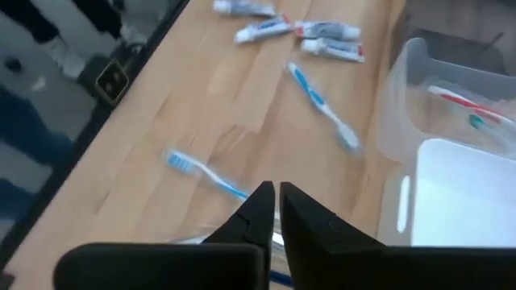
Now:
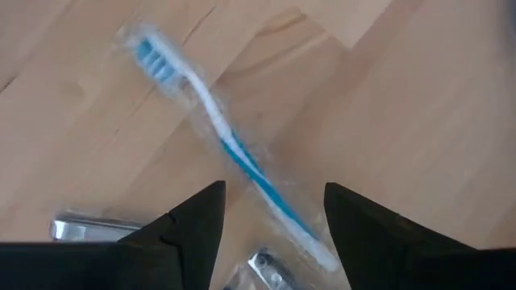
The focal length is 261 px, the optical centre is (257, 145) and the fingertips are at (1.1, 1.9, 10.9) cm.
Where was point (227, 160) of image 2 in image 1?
[224, 191]
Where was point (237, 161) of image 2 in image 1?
[229, 190]
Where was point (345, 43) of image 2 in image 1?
[255, 131]
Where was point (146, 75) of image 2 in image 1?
[177, 169]
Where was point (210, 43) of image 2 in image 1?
[200, 147]
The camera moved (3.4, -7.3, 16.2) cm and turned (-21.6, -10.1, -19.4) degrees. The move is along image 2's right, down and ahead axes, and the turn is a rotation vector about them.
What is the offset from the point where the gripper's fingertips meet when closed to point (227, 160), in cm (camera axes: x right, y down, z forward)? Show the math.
In image 1: (224, 191)
Lens distortion: small
Without the rotation = (224, 191) rotated by (21.6, 10.1, 19.4) degrees = (273, 87)
Shift in y = 87 − 160 = -73 px
Pixels from centre = 87 − 145 = -58 px
Depth = (focal length × move down − pixels from centre × move ahead) / shift = (261 × (-7.3) − (-58) × 16.2) / (-73) = (-1905.3 − (-939.6)) / (-73) = -965.7 / (-73) = 13.2 cm
Right of the camera = (x − centre x) × depth / focal length = (227 − 257) × 13.2 / 261 = -1.5 cm
Down from the camera = (y − centre y) × depth / focal length = (160 − 145) × 13.2 / 261 = 0.8 cm
Offset = (right, down, depth) − fingertips = (-1.5, 0.8, 13.2) − (1.1, 1.9, 10.9) = (-2.6, -1.1, 2.3) cm
Would the fingertips close on that exact spot? no
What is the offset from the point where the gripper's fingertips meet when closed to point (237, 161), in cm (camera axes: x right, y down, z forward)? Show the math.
In image 1: (229, 190)
Lens distortion: small
Without the rotation = (229, 190) rotated by (21.6, 10.1, 19.4) degrees = (278, 88)
Shift in y = 88 − 161 = -73 px
Pixels from centre = 88 − 145 = -57 px
Depth = (focal length × move down − pixels from centre × move ahead) / shift = (261 × (-7.3) − (-57) × 16.2) / (-73) = (-1905.3 − (-923.4)) / (-73) = -981.9 / (-73) = 13.5 cm
Right of the camera = (x − centre x) × depth / focal length = (237 − 257) × 13.5 / 261 = -1.0 cm
Down from the camera = (y − centre y) × depth / focal length = (161 − 145) × 13.5 / 261 = 0.8 cm
Offset = (right, down, depth) − fingertips = (-1.0, 0.8, 13.5) − (1.1, 1.9, 10.9) = (-2.1, -1.1, 2.6) cm
Would the fingertips close on that exact spot? no
